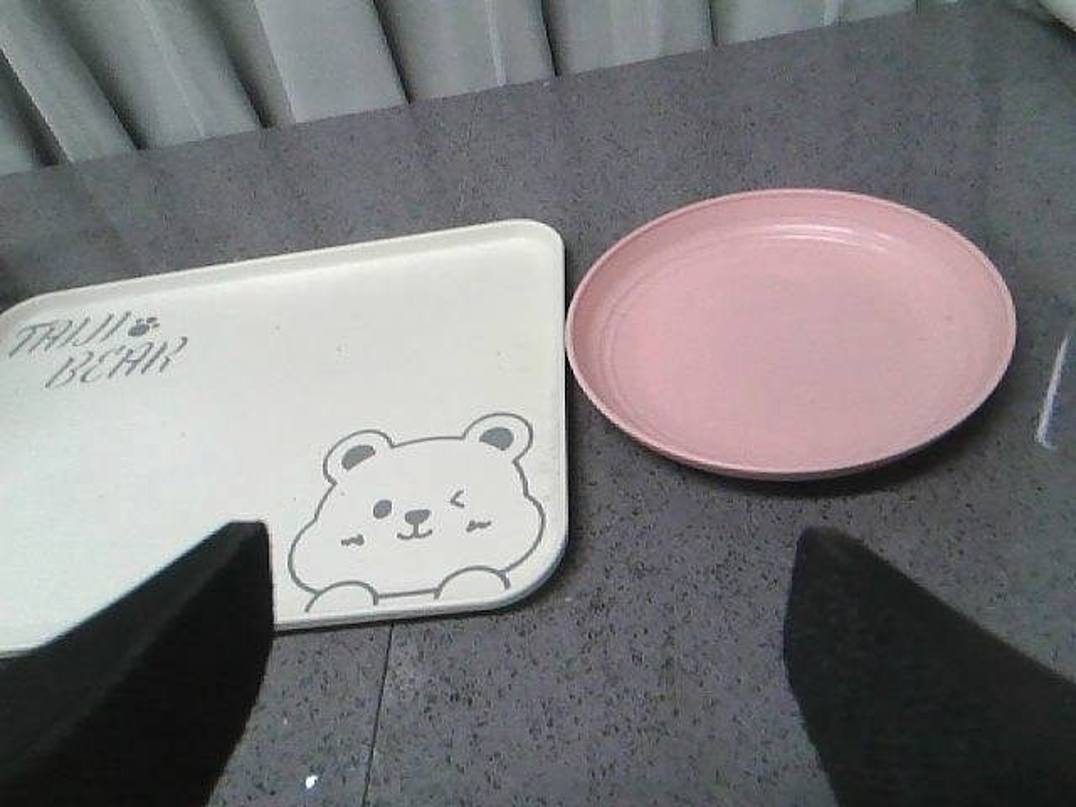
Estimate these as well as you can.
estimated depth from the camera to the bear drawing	37.8 cm
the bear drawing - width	10.9 cm
